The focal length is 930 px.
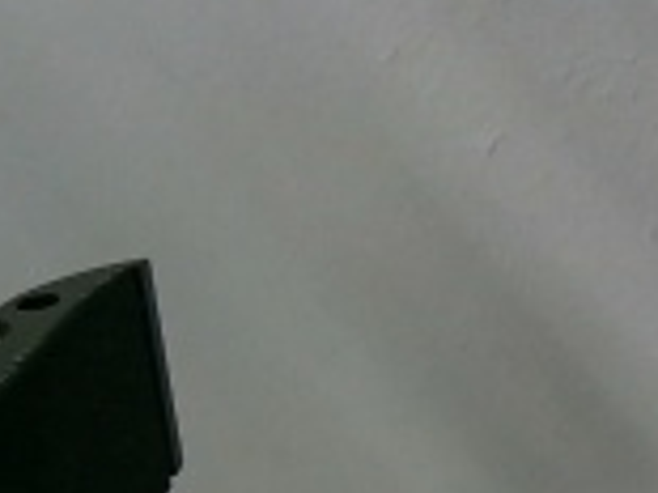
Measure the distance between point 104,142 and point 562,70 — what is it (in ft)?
0.320

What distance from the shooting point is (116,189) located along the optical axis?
0.205m

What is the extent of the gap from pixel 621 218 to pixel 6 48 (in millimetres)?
134

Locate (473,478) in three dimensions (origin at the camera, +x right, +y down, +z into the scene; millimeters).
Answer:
(30, 48, 187)

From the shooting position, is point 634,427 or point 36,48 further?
point 36,48

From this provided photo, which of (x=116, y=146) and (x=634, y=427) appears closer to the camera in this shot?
(x=634, y=427)

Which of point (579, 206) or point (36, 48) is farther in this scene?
point (36, 48)

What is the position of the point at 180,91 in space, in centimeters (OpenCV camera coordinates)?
(-3.0, -3.2, 20.6)

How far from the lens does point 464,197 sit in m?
0.194

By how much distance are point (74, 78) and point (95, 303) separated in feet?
0.427

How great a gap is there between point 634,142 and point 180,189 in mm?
96

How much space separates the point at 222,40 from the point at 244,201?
0.035 metres

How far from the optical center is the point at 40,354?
8.1 cm

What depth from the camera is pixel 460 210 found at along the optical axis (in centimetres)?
19.3

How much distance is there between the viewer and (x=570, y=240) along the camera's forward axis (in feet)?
0.620

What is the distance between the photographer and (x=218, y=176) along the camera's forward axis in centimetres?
20.2

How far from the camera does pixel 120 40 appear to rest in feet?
0.685

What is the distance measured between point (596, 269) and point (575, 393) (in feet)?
0.086

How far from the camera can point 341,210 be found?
19.7 centimetres

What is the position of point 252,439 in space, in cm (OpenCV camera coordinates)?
(-1.5, 4.0, 19.5)

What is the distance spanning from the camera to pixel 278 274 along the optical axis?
0.198 meters
